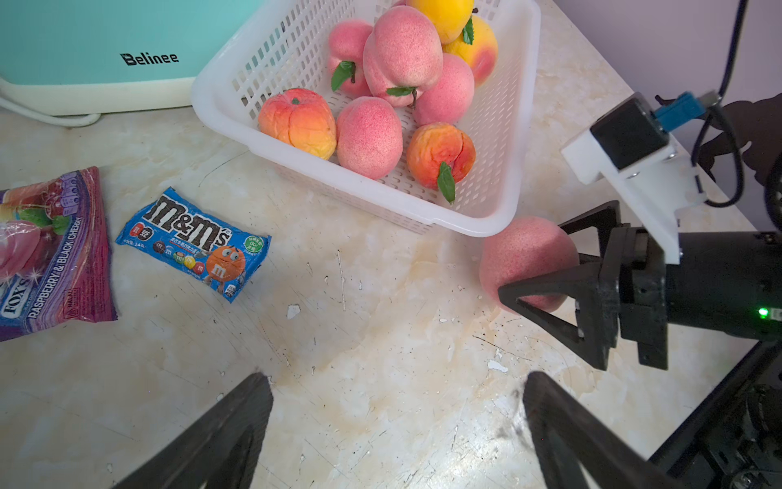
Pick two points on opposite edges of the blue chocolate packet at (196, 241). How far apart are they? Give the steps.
Real size: about 11.8 cm
Edges: (139, 211), (254, 271)
Size in the image = sqrt((254 - 139)^2 + (271 - 211)^2) = 130 px
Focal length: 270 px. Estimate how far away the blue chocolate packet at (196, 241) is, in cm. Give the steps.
Depth = focal length * real size / size in the image = 270 * 11.8 / 130 = 24.5 cm
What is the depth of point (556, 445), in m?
0.081
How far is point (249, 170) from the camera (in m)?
0.295
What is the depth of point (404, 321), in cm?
26.9
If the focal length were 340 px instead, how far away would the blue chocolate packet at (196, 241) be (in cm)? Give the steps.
Depth = focal length * real size / size in the image = 340 * 11.8 / 130 = 30.9 cm
